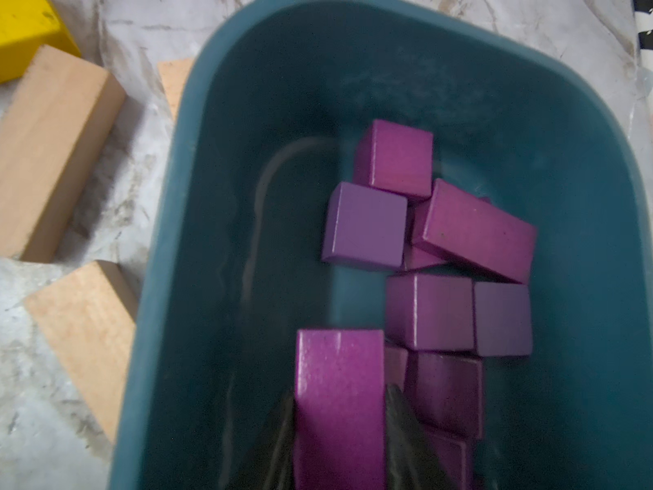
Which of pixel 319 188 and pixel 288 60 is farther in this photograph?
pixel 319 188

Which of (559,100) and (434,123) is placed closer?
(559,100)

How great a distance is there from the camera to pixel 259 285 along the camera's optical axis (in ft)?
0.415

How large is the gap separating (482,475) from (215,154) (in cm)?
18.4

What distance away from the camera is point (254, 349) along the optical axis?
0.123 meters

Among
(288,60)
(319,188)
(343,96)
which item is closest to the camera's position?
(288,60)

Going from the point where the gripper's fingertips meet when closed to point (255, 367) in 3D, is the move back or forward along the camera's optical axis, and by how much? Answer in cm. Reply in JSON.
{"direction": "forward", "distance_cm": 2.7}

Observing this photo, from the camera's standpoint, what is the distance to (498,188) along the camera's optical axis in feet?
0.475

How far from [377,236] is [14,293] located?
0.141m

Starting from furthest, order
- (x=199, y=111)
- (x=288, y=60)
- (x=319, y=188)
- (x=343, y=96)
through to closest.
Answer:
1. (x=319, y=188)
2. (x=343, y=96)
3. (x=288, y=60)
4. (x=199, y=111)

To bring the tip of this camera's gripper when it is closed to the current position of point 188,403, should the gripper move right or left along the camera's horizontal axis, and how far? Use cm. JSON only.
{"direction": "left", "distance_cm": 4.6}

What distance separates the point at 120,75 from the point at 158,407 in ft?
0.444

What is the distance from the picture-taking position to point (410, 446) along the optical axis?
6.6cm

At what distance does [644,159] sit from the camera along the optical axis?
203mm

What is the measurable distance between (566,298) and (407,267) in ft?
0.233

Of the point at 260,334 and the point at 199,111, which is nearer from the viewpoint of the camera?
the point at 199,111

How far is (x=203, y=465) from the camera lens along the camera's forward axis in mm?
103

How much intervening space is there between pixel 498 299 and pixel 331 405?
0.285 ft

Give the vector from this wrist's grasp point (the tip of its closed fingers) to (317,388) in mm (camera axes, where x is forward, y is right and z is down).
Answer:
(-9, -8, -9)

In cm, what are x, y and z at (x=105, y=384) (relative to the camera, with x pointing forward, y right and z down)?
(10.1, -7.8, 4.6)

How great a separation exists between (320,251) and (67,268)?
10.2 centimetres

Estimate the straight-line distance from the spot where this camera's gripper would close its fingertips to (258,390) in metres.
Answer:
0.045

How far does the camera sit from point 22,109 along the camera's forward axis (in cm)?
10.6

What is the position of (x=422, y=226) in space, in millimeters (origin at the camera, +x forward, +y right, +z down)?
(120, 43, -8)

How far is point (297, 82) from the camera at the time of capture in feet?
0.340

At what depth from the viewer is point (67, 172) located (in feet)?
0.356

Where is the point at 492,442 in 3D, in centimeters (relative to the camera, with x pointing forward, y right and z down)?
(13.8, 8.6, 9.5)
